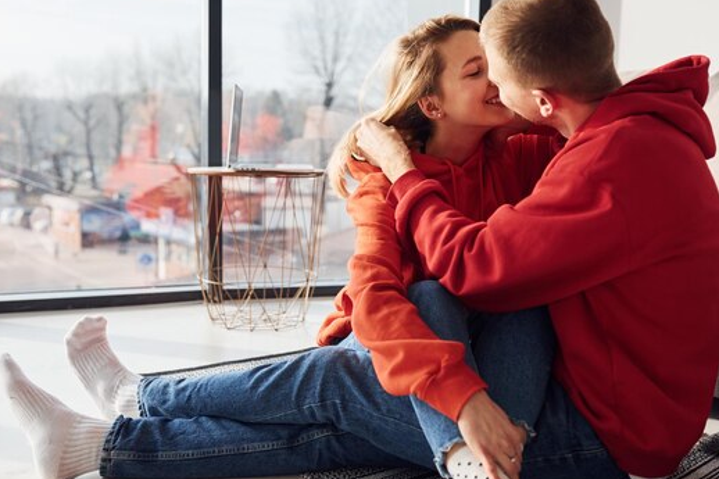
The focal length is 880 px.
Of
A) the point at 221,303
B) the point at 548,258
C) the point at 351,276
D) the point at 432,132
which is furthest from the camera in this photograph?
the point at 221,303

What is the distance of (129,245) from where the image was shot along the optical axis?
347cm

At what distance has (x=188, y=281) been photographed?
352 centimetres

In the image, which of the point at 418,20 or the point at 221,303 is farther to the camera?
the point at 418,20

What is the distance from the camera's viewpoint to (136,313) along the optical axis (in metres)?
3.11

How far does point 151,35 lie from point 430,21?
2.00 meters

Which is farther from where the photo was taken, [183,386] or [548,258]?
[183,386]

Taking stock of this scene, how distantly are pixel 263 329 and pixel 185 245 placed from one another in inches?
32.1

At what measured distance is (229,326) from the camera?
2.90 meters

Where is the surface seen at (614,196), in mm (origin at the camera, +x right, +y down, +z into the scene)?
(338, -57, 1171)

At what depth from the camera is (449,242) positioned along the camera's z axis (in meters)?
1.30

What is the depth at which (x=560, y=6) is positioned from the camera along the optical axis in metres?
1.25

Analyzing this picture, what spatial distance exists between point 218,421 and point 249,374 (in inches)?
4.0

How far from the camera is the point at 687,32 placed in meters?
3.37

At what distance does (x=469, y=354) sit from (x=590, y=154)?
339 millimetres

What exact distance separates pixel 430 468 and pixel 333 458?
0.58ft

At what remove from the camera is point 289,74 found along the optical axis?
361cm

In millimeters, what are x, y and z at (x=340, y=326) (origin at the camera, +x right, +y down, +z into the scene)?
(-35, 165, 1654)

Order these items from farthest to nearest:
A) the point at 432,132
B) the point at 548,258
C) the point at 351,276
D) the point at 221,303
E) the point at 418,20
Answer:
1. the point at 418,20
2. the point at 221,303
3. the point at 432,132
4. the point at 351,276
5. the point at 548,258

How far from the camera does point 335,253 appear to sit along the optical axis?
3.69 meters

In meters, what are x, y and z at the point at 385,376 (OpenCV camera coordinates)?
(0.04, 0.20, 1.27)

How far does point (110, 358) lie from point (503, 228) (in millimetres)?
964

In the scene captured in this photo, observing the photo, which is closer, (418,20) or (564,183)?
(564,183)
